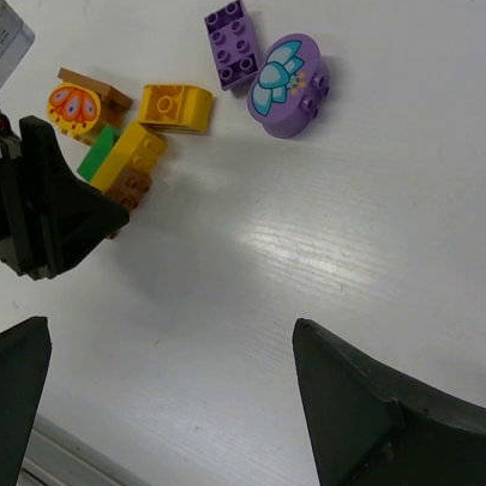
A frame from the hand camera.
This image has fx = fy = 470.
- the purple brick seen at <234, 47> approach depth from the gripper tips: 10.5 inches.
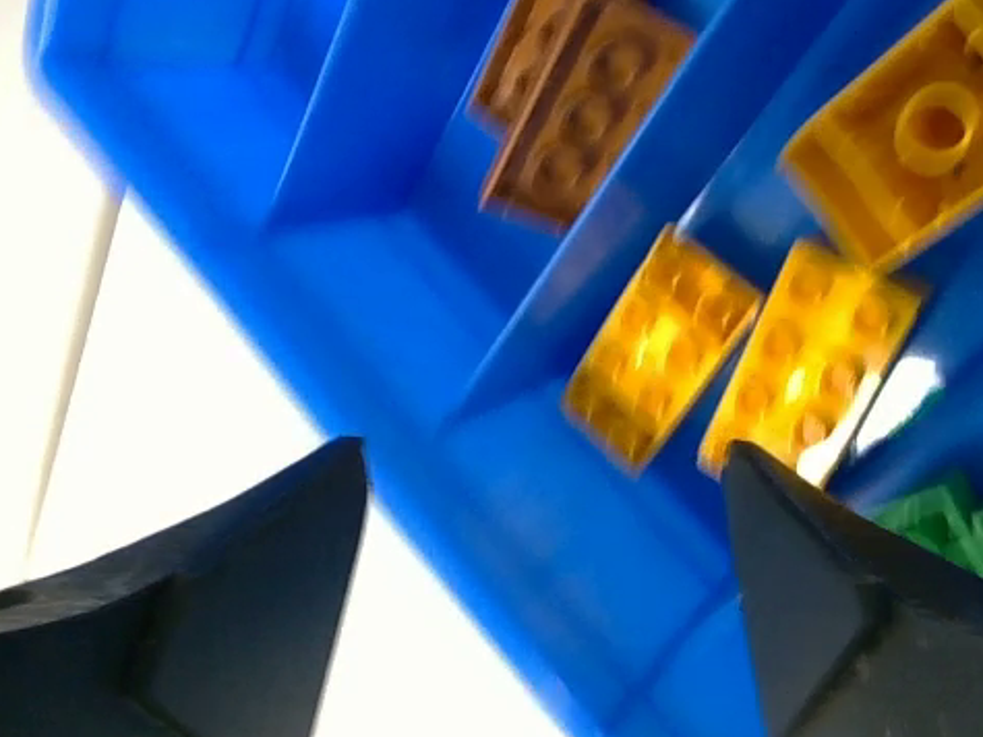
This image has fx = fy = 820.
- the brown lego seen at <619, 52> approach depth from the gripper tips: 4.4 inches.
